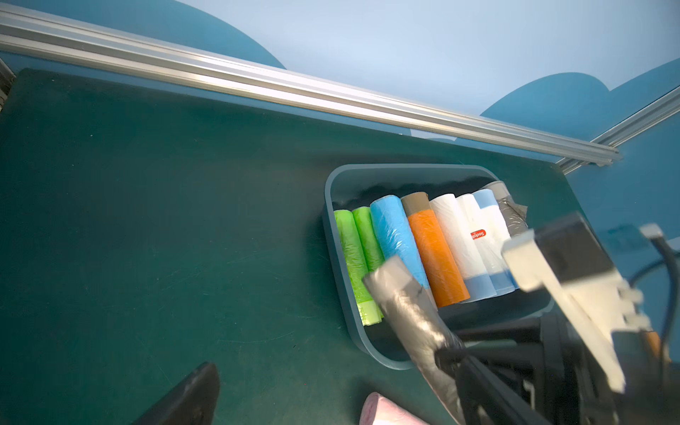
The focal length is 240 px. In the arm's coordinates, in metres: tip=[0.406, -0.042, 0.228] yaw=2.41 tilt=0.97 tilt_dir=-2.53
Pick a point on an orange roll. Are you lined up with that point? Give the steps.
Orange roll: at (437, 257)
Going straight down, the gripper lands at: (277, 359)
Error right in the image ≈ 0.176 m
Error up in the image ≈ 0.106 m
Image right, in the arm's axes = (cos(yaw), sin(yaw)) = (cos(2.41), sin(2.41)) = (-0.744, 0.668)
Image up, in the arm's axes = (-sin(yaw), cos(yaw)) = (-0.668, -0.744)
Move = error right × image right + error up × image up = 0.176 × (-0.744, 0.668) + 0.106 × (-0.668, -0.744) = (-0.202, 0.039) m
Target = tip + move = (0.406, -0.042) + (-0.202, 0.039) = (0.204, -0.003) m
Length of the move = √((-0.202)² + 0.039²) = 0.206 m
Lined up (within 0.02 m)? 0.206 ≥ 0.02, so no
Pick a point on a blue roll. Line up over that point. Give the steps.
Blue roll: at (396, 235)
Going straight down, the gripper lands at: (277, 359)
Error right in the image ≈ 0.122 m
Error up in the image ≈ 0.129 m
Image right, in the arm's axes = (cos(yaw), sin(yaw)) = (cos(2.41), sin(2.41)) = (-0.744, 0.668)
Image up, in the arm's axes = (-sin(yaw), cos(yaw)) = (-0.668, -0.744)
Move = error right × image right + error up × image up = 0.122 × (-0.744, 0.668) + 0.129 × (-0.668, -0.744) = (-0.177, -0.014) m
Target = tip + move = (0.406, -0.042) + (-0.177, -0.014) = (0.229, -0.056) m
Length of the move = √((-0.177)² + (-0.014)²) = 0.178 m
Lined up before the move (within 0.02 m)? 0.178 ≥ 0.02, so no
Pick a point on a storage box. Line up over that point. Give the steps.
Storage box: at (329, 235)
Going straight down, the gripper lands at: (277, 359)
Error right in the image ≈ 0.045 m
Error up in the image ≈ 0.130 m
Image right, in the arm's axes = (cos(yaw), sin(yaw)) = (cos(2.41), sin(2.41)) = (-0.744, 0.668)
Image up, in the arm's axes = (-sin(yaw), cos(yaw)) = (-0.668, -0.744)
Move = error right × image right + error up × image up = 0.045 × (-0.744, 0.668) + 0.130 × (-0.668, -0.744) = (-0.120, -0.067) m
Target = tip + move = (0.406, -0.042) + (-0.120, -0.067) = (0.286, -0.109) m
Length of the move = √((-0.120)² + (-0.067)²) = 0.137 m
Lined up before the move (within 0.02 m)? 0.137 ≥ 0.02, so no
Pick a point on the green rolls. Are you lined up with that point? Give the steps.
Green rolls: at (355, 253)
Going straight down, the gripper lands at: (277, 359)
Error right in the image ≈ 0.082 m
Error up in the image ≈ 0.115 m
Image right, in the arm's axes = (cos(yaw), sin(yaw)) = (cos(2.41), sin(2.41)) = (-0.744, 0.668)
Image up, in the arm's axes = (-sin(yaw), cos(yaw)) = (-0.668, -0.744)
Move = error right × image right + error up × image up = 0.082 × (-0.744, 0.668) + 0.115 × (-0.668, -0.744) = (-0.138, -0.031) m
Target = tip + move = (0.406, -0.042) + (-0.138, -0.031) = (0.268, -0.073) m
Length of the move = √((-0.138)² + (-0.031)²) = 0.141 m
Lined up (within 0.02 m)? 0.141 ≥ 0.02, so no
